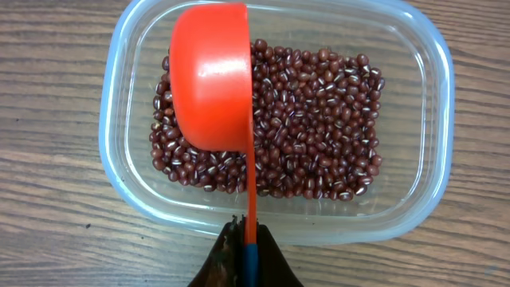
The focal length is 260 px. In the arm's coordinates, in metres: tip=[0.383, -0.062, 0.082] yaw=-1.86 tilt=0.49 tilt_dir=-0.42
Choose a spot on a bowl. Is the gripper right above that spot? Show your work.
Bowl: at (381, 29)
Spot straight below the gripper: (244, 199)
Offset right in the picture ≈ 0.103 m
Offset up in the picture ≈ 0.128 m
Picture right, in the arm's axes = (cos(yaw), sin(yaw)) = (cos(-1.86), sin(-1.86)) = (-0.285, -0.958)
Picture up, in the arm's axes = (-sin(yaw), cos(yaw)) = (0.958, -0.285)
Move = offset right × picture right + offset up × picture up = 0.103 × (-0.285, -0.958) + 0.128 × (0.958, -0.285) = (0.093, -0.135) m
Target = tip + move = (0.383, -0.062) + (0.093, -0.135) = (0.476, -0.197) m
Length of the move = √(0.093² + (-0.135)²) = 0.164 m
Lined up (within 0.02 m)? 0.164 ≥ 0.02, so no
